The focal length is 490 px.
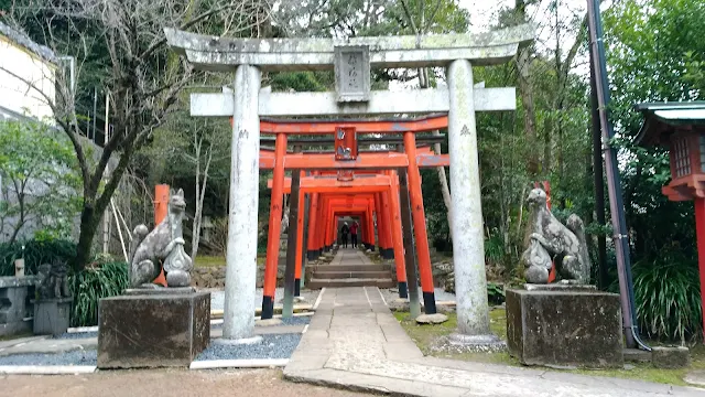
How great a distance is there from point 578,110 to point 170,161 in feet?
48.9

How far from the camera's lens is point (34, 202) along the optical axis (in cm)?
912

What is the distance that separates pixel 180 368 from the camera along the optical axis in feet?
17.6

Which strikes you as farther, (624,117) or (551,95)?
(551,95)

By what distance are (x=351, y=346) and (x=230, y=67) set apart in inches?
165

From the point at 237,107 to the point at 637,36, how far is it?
5.90 m

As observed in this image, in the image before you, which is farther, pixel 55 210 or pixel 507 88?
pixel 55 210

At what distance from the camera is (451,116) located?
6797 millimetres

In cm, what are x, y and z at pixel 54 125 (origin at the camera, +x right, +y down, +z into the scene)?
(-719, -177, 1172)

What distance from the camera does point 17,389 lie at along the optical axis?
4.78 meters

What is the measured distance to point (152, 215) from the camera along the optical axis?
1661 cm

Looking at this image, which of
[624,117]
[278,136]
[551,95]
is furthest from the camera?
[551,95]

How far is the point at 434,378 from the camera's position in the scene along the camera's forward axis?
15.5ft

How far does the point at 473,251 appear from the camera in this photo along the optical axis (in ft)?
21.2

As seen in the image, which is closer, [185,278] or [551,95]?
[185,278]

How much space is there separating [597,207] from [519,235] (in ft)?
23.3

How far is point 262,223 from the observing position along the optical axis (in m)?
22.4

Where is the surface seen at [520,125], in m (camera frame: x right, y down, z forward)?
(5.01, -2.18, 14.48)

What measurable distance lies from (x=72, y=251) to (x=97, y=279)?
34.4 inches

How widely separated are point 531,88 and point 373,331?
27.8 ft

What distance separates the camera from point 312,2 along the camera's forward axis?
57.5ft

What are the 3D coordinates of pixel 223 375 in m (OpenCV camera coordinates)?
(-1.37, 1.88, 5.15)

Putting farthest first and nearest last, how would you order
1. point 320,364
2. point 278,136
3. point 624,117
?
1. point 278,136
2. point 624,117
3. point 320,364
